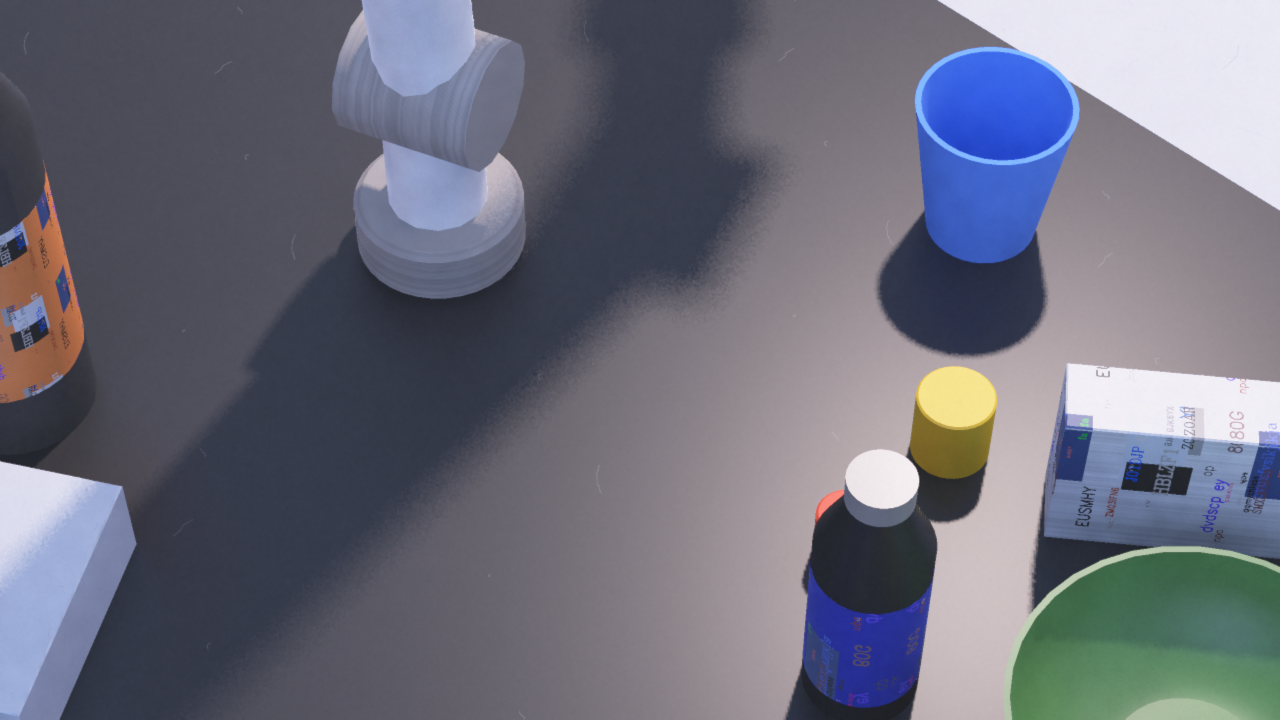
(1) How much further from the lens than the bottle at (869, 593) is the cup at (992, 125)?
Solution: It's 26 centimetres farther away.
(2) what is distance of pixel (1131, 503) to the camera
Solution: Roughly 127 centimetres from the viewpoint.
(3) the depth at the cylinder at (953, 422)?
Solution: Roughly 129 centimetres from the viewpoint.
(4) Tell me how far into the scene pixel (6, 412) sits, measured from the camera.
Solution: 130 centimetres, roughly.
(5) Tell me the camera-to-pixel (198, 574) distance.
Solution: 128 centimetres or so.
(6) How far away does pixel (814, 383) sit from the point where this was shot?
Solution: Somewhere near 136 centimetres.
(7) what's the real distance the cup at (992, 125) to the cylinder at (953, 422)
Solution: That's roughly 19 centimetres.
